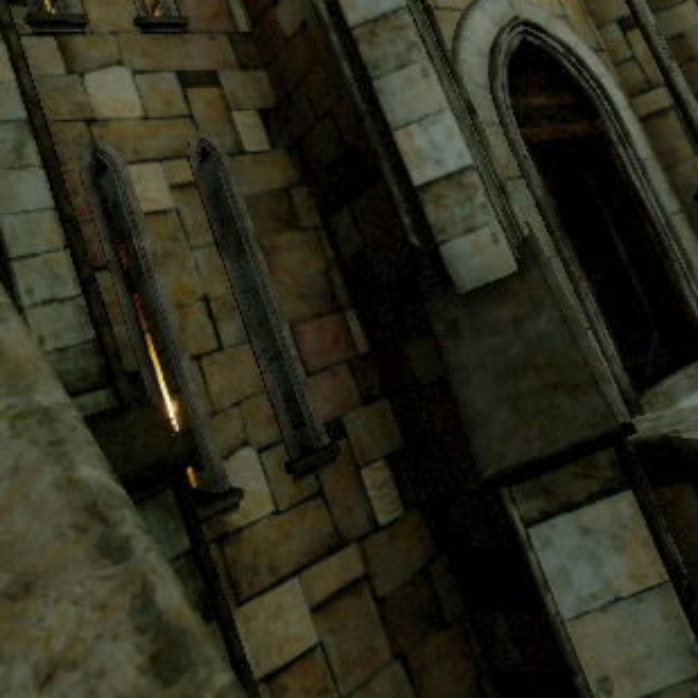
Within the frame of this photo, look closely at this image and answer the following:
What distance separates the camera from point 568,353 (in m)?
4.58

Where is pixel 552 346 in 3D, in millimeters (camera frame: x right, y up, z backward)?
(1334, 37, -4653)

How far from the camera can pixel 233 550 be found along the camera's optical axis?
6.10 metres

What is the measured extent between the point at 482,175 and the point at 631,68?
3.61 metres

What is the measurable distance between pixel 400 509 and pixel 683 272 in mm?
3587

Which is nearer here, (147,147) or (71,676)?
(71,676)

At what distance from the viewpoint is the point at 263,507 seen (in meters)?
6.28

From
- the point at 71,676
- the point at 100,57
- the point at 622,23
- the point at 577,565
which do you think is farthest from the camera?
the point at 622,23

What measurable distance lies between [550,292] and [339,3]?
9.14ft

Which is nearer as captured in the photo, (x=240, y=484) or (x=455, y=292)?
(x=455, y=292)

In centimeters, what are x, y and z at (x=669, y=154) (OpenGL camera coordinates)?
(354, 213, -736)

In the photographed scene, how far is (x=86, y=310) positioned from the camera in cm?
540

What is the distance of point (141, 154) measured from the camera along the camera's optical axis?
641cm

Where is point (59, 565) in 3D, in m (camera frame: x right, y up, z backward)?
(-0.34, -0.24, -0.98)

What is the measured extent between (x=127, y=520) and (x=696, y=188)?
7.73m

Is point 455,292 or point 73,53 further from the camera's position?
point 73,53

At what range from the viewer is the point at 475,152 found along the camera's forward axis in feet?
17.3

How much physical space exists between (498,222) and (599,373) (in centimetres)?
137

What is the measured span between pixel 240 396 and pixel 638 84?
5.36 meters

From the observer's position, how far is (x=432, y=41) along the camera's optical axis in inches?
210

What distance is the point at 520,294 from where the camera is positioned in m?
4.98

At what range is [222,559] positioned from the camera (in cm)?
604

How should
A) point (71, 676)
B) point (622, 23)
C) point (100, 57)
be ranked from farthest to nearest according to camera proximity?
point (622, 23)
point (100, 57)
point (71, 676)
